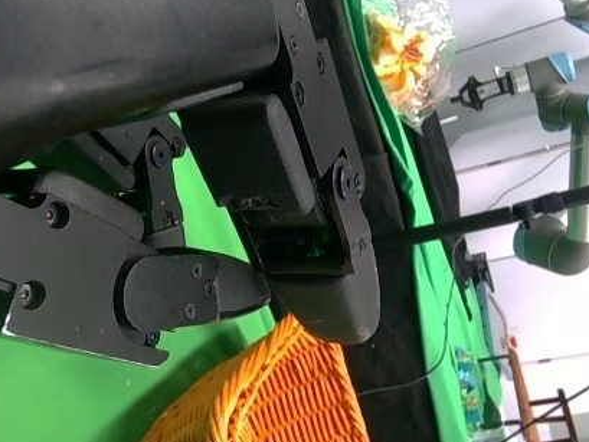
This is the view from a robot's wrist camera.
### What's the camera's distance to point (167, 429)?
12.8 in

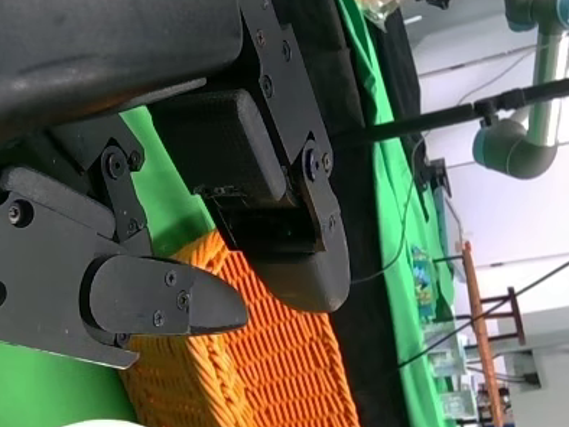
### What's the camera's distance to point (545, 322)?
65.4 in

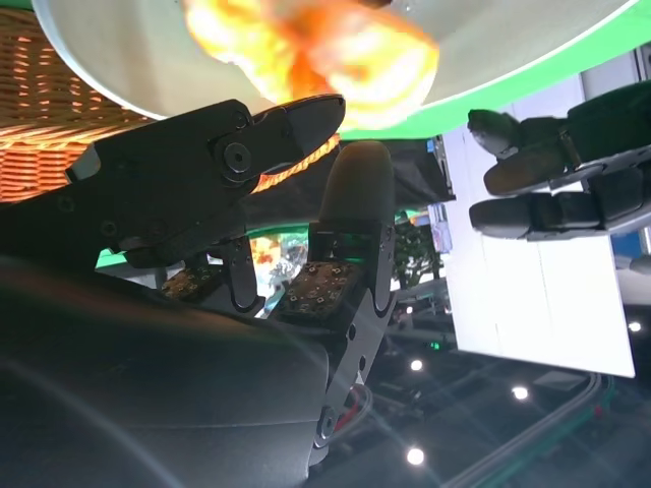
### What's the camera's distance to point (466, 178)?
111.7 in

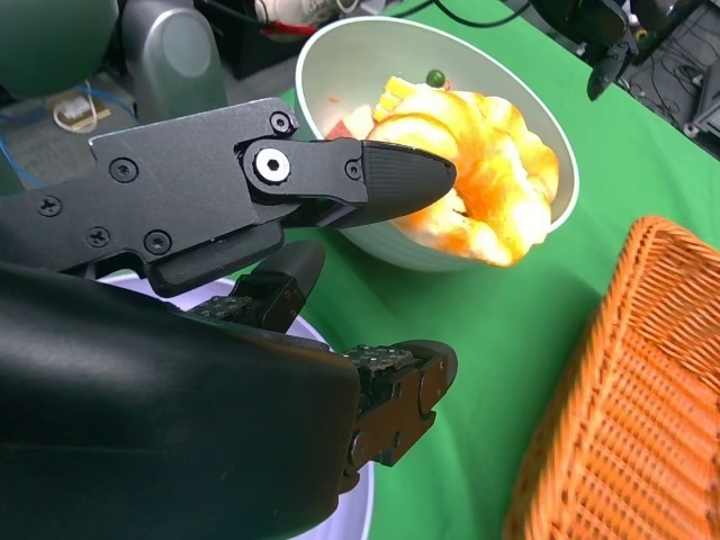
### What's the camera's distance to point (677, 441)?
12.6 in

